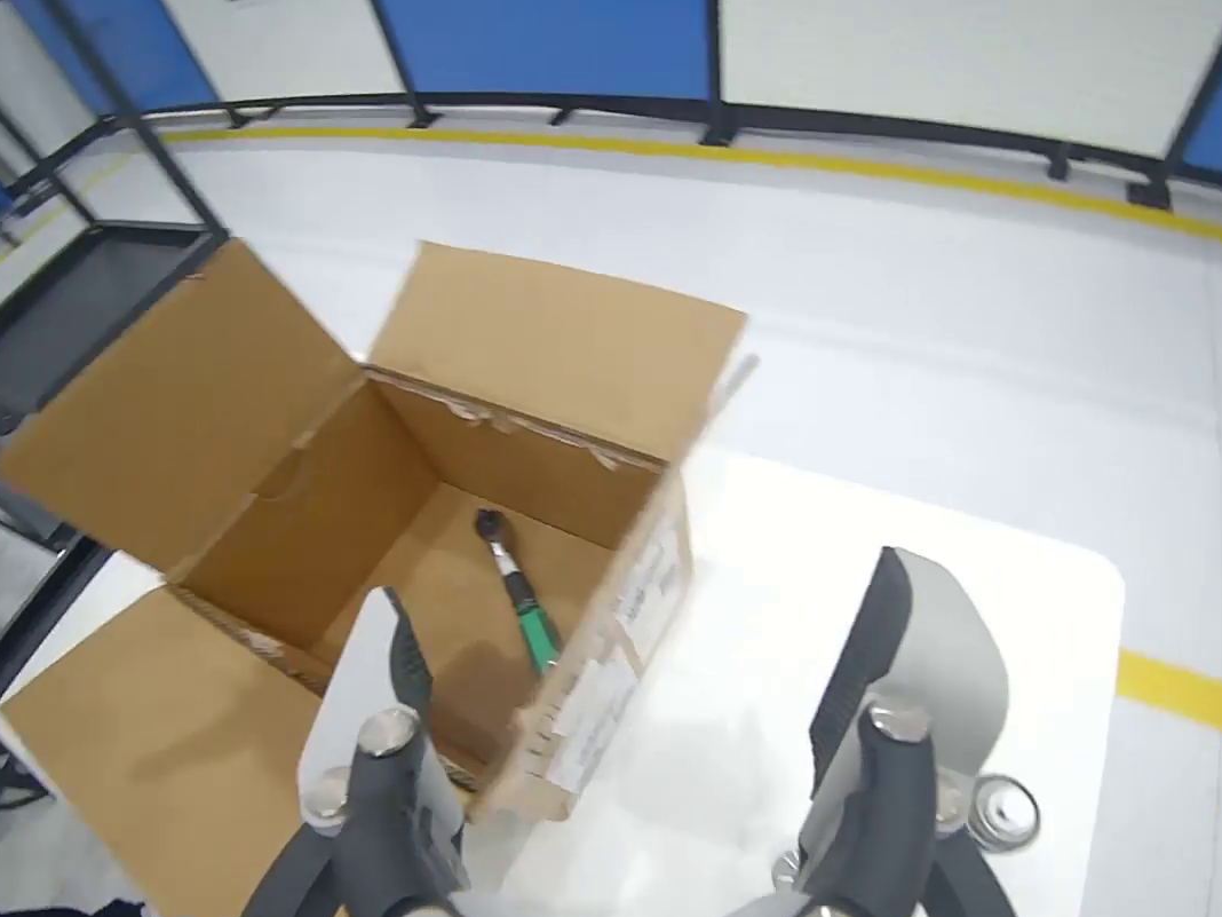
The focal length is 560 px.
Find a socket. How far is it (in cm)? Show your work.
Position in the image: (1002, 811)
Edges: (1004, 776), (1004, 852)
Size in the image = 852 - 776 = 76 px
Actual size ≈ 4.1 cm
Distance from the camera = focal length * actual size / size in the image = 560 * 4.1 / 76 = 30.2 cm
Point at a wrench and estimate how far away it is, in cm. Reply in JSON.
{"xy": [517, 598], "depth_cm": 48.9}
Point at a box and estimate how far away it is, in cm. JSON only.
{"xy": [224, 401], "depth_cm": 39.5}
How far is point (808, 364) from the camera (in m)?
1.44
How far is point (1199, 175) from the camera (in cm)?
152.9
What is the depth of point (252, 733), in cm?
30.1
